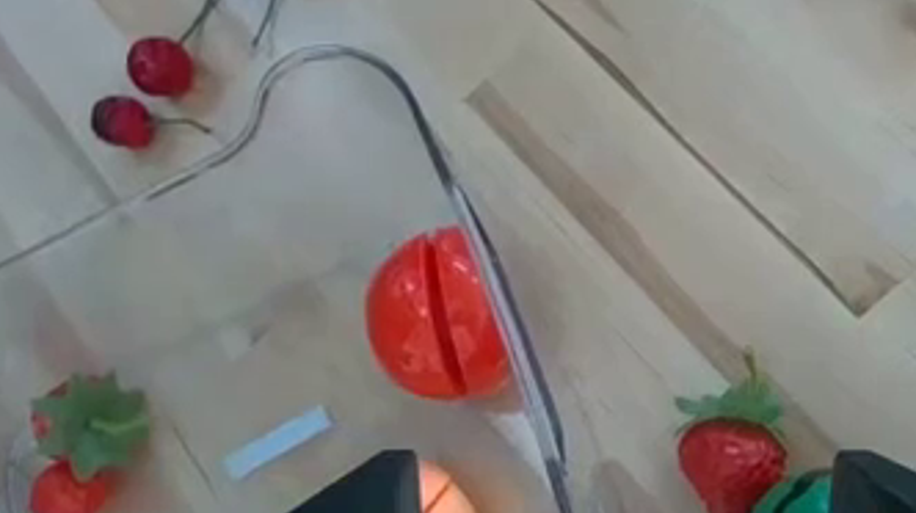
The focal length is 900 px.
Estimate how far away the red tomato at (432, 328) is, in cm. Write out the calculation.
True size: about 4.9 cm
Edge pixels: (404, 244), (455, 398)
Size in pixels = sqrt((455 - 404)^2 + (398 - 244)^2) = 162 px
Depth = focal length * true size / size in pixels = 900 * 4.9 / 162 = 27.2 cm
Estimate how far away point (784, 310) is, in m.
0.292
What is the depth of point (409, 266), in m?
0.269
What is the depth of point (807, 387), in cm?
28.7
